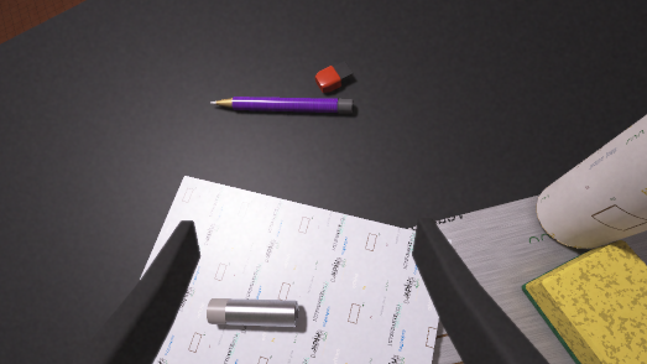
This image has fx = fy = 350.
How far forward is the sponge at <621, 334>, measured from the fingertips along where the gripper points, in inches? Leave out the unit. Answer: 2.5
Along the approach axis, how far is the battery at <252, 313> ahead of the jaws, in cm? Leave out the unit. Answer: 9.6
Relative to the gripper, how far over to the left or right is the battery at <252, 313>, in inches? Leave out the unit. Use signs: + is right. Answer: -1.4
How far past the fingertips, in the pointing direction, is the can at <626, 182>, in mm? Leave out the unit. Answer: 85
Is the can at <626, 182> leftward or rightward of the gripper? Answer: right
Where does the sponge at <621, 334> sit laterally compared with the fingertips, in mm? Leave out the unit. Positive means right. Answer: 190
